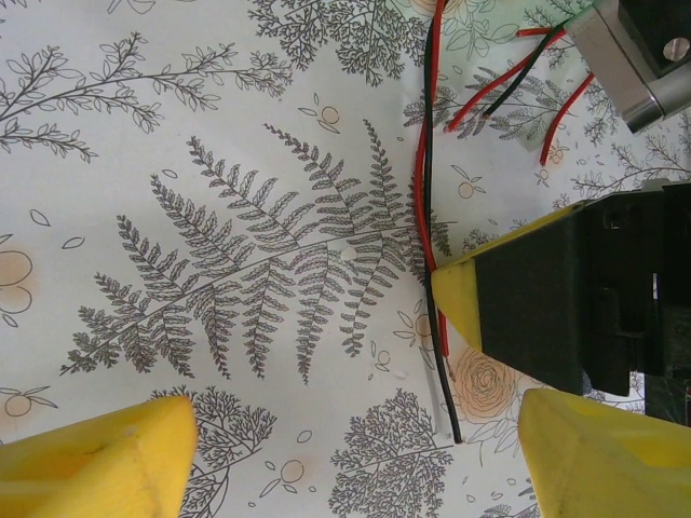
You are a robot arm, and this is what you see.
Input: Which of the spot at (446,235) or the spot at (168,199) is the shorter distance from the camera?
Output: the spot at (168,199)
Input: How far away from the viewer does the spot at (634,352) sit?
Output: 12.3 cm
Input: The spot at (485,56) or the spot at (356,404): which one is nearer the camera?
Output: the spot at (356,404)
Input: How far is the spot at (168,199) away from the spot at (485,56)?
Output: 16.4 cm
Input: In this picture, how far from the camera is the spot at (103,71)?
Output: 14.3 cm
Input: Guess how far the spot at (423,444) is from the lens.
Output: 18.7 cm
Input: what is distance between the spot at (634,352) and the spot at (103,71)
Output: 19.3 cm
